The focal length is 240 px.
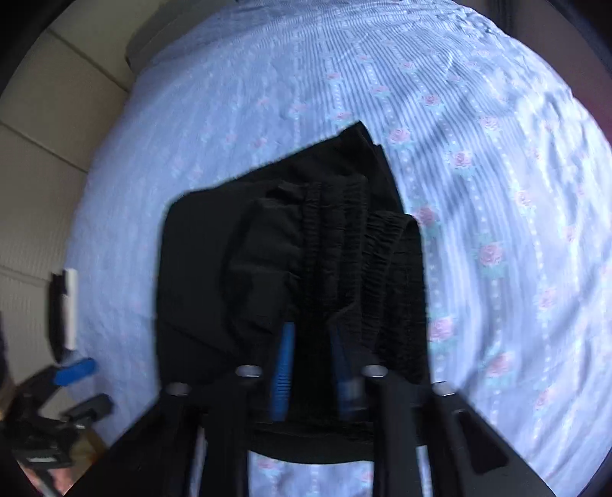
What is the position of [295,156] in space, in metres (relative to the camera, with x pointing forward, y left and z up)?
(0.199, 0.013, 0.097)

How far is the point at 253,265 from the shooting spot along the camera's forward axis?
172mm

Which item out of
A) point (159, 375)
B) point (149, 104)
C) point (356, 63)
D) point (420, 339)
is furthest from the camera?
point (149, 104)

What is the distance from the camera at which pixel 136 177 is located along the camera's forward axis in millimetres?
361

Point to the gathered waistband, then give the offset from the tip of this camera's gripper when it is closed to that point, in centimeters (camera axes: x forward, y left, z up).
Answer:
[344, 245], offset (1.8, -2.1, 4.8)

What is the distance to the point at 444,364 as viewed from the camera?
13.9 cm

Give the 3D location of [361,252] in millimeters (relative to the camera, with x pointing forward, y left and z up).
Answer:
(144, -32, 7)

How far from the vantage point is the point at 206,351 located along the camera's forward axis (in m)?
0.191

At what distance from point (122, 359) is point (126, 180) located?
378 millimetres

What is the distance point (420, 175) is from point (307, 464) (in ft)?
0.858

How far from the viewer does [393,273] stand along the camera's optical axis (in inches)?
5.70

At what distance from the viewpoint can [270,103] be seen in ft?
0.861

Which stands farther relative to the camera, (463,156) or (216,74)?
(216,74)

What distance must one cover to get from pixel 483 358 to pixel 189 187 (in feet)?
1.207

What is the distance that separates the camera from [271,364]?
0.256 ft

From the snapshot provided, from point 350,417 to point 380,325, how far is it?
83 mm

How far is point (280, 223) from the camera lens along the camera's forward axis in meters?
0.169
